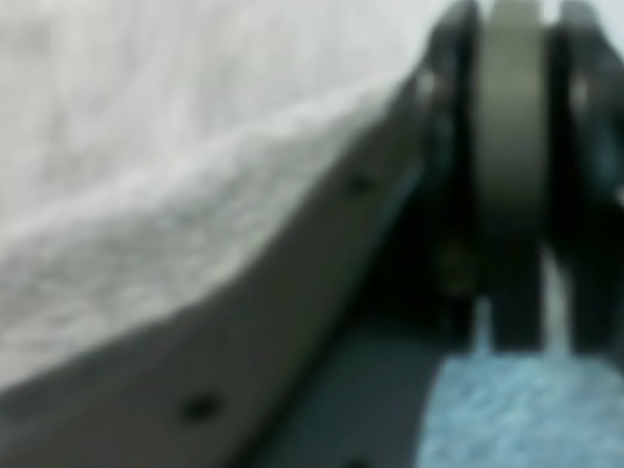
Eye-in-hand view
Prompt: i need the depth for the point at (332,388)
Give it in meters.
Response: around 0.070 meters

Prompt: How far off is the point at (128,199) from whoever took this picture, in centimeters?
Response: around 23.2 centimeters

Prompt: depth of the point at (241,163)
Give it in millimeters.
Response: around 230 millimeters

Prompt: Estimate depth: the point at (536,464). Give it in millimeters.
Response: around 201 millimeters

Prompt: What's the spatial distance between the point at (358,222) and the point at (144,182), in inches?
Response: around 6.5 inches

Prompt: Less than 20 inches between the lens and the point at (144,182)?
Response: yes

